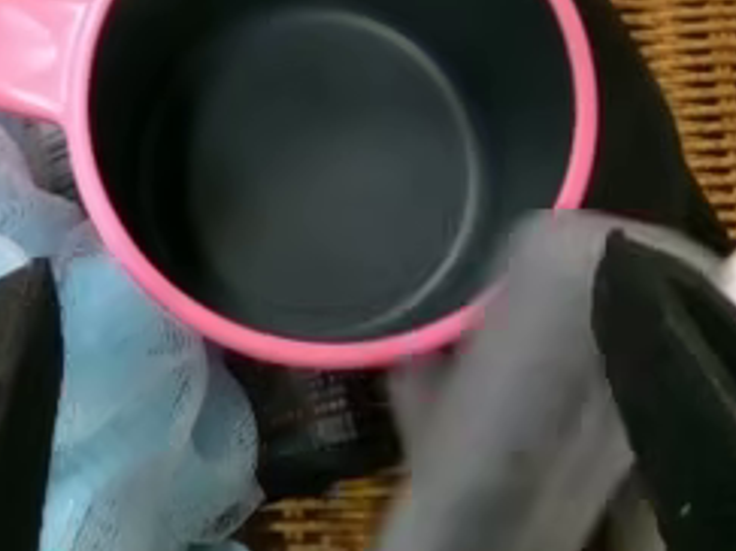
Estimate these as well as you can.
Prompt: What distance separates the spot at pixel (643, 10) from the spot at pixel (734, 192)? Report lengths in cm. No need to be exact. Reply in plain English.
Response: They're about 6 centimeters apart.

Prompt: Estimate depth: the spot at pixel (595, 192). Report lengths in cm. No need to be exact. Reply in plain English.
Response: Estimated at 22 centimeters.

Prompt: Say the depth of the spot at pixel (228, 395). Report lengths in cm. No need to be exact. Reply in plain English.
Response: It's roughly 17 centimeters from the lens.

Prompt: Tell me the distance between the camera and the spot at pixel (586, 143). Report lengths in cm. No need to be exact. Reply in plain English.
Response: The camera is 17 centimeters from the spot at pixel (586, 143).

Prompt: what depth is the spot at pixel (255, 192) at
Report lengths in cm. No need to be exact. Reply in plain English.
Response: Estimated at 19 centimeters.

